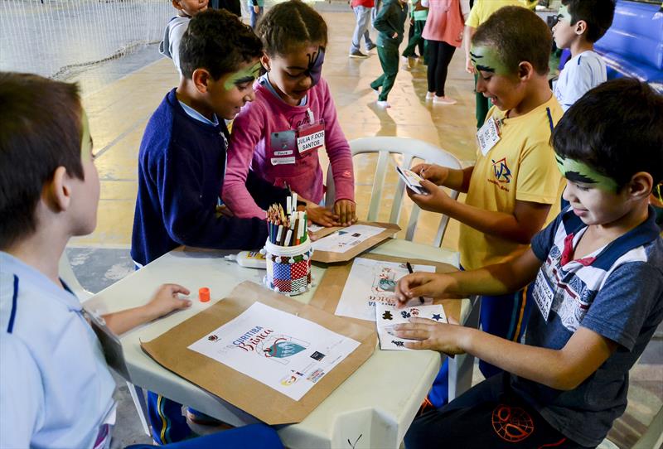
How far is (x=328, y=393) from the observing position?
88 cm

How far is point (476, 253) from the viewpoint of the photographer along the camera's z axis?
64.7 inches

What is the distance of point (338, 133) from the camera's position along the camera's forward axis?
1.87 metres

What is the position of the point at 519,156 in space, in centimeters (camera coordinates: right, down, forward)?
(52, -19, 143)

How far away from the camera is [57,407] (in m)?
0.69

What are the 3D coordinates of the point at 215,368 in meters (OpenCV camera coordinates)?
(-0.21, 0.26, 0.93)

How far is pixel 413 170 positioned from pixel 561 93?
1.19m

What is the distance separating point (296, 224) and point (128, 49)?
7631 millimetres

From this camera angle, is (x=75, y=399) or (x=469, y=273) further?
(x=469, y=273)

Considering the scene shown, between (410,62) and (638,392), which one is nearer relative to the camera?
(638,392)

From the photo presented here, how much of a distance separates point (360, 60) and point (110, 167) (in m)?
4.96

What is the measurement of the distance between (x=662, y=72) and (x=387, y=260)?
5195 millimetres

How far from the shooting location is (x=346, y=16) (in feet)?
41.3

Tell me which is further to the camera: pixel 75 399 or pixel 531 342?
pixel 531 342

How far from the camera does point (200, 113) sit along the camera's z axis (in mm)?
1366

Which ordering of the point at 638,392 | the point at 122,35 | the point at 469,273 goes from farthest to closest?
the point at 122,35 > the point at 638,392 > the point at 469,273

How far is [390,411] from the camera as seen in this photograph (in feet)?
2.81

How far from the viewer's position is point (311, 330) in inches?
40.8

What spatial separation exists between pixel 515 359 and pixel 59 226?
2.78 ft

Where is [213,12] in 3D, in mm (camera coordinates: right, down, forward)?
(-317, -570, 1378)

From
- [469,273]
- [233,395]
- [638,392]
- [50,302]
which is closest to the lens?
[50,302]

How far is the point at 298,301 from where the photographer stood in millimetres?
1142

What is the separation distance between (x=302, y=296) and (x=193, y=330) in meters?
0.26
